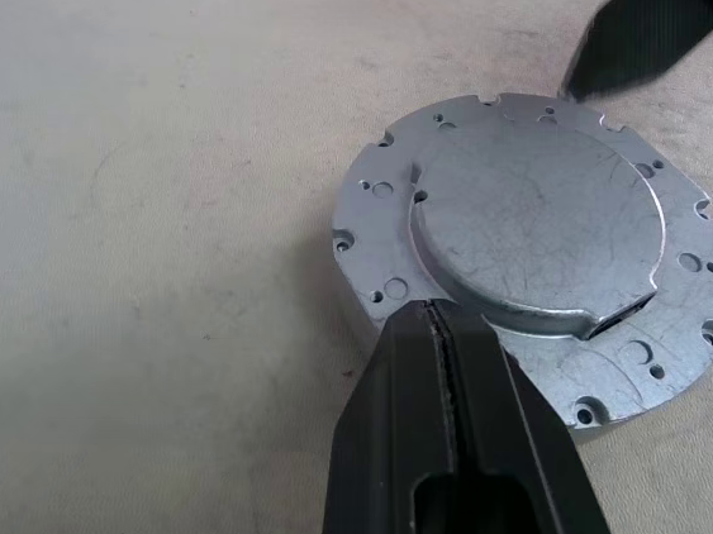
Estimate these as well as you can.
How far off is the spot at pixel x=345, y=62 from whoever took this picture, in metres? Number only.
0.203

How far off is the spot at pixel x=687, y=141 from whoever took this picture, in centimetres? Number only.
17.8

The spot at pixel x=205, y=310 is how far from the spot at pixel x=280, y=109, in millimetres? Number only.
87

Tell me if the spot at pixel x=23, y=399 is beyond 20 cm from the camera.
no

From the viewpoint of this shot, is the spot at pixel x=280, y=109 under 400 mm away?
yes

